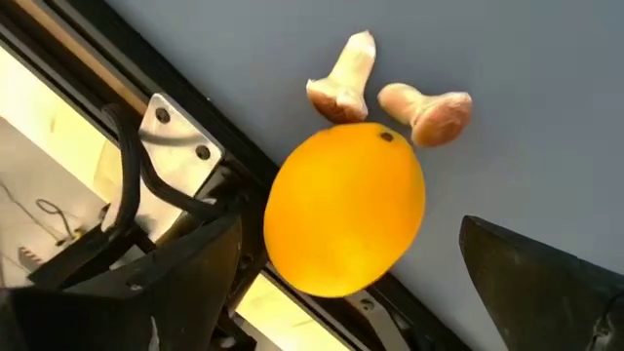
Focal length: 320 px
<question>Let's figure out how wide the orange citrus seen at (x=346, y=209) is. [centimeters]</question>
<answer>around 6.7 cm</answer>
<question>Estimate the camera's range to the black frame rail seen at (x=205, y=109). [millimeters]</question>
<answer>around 194 mm</answer>
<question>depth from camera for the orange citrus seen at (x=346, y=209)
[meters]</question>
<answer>around 0.117 m</answer>
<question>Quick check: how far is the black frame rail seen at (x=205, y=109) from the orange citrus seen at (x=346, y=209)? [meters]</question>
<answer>around 0.123 m</answer>
